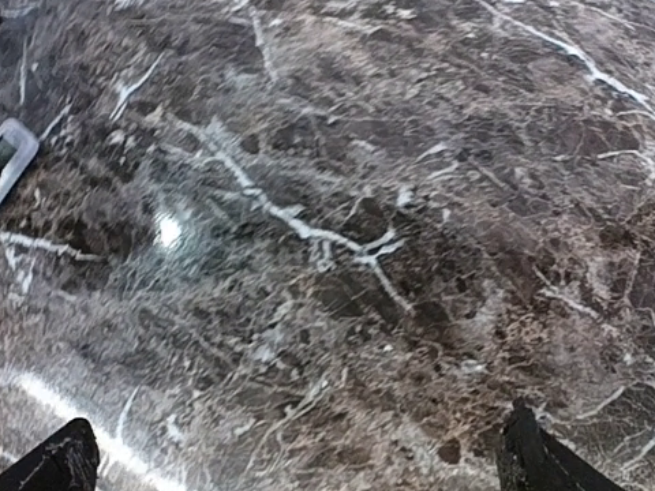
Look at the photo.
The side offset from the fingertips to the remote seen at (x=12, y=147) works out to 24.1 cm left.
The remote appears at a camera distance of 34.4 cm.
